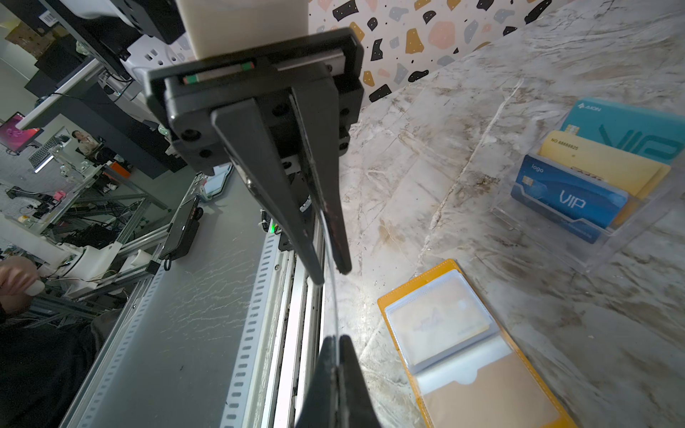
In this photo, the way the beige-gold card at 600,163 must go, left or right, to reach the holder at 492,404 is left.
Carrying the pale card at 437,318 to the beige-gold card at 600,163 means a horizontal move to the right in the frame.
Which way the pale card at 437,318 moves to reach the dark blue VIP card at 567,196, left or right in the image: right.
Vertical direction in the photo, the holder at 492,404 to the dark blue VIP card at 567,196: up.
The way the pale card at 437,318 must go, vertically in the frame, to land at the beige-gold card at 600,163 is up.
